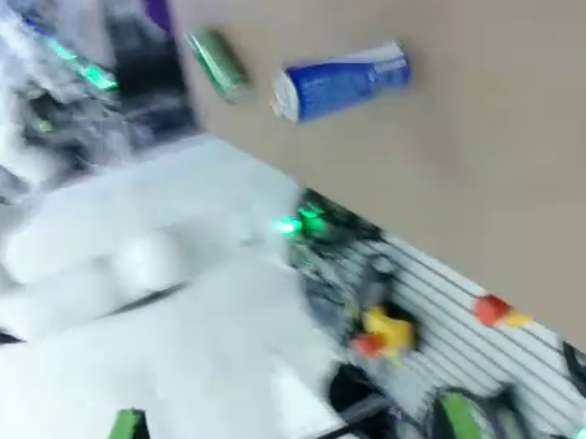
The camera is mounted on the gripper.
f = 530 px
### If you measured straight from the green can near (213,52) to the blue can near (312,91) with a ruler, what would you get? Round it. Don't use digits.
Forty-six centimetres.

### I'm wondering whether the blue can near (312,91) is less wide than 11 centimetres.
Yes.

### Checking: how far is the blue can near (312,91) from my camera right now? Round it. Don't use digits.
Forty-three centimetres.

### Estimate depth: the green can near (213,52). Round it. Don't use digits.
Eighty-three centimetres.

